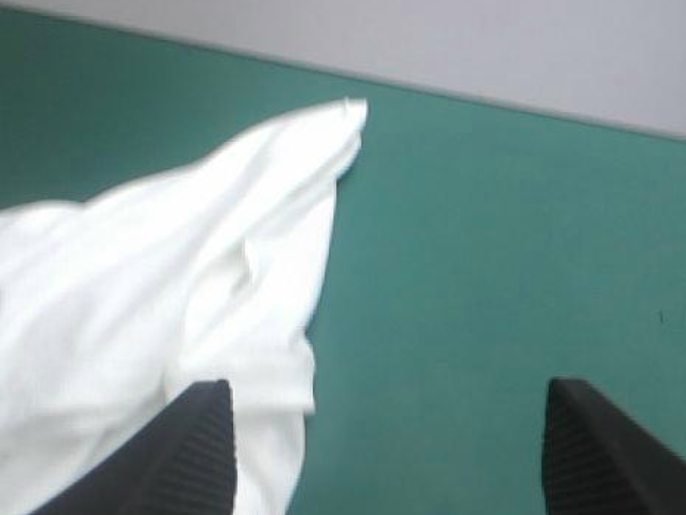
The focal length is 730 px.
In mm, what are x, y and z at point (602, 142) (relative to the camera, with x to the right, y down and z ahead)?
(147, -65, 407)

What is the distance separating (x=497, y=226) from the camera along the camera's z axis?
38.1 centimetres

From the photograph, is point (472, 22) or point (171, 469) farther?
point (472, 22)

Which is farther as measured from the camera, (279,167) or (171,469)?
(279,167)

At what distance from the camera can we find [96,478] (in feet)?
0.295

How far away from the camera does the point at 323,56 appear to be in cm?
41.7

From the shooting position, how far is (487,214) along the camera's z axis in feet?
1.257

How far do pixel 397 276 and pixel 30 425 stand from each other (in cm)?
17.7

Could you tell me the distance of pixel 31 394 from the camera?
32.3cm

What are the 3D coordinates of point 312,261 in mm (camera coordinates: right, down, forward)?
(-15, 2, 362)

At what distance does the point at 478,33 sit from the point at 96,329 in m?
0.274

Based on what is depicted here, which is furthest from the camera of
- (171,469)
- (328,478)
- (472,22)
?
(472,22)

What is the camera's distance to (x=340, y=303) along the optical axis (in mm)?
358

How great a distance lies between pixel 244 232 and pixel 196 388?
0.813 feet

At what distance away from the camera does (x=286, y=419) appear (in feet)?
1.090

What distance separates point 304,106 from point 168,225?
4.00 inches

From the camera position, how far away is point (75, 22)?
0.409 metres

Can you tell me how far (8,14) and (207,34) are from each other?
0.106 m

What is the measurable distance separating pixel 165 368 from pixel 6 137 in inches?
5.83

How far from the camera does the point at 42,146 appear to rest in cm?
37.5

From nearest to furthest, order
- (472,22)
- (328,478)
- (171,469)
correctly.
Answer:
1. (171,469)
2. (328,478)
3. (472,22)

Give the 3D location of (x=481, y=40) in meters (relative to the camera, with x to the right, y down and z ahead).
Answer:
(0.083, -0.130, 0.433)

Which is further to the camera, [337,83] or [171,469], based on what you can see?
[337,83]
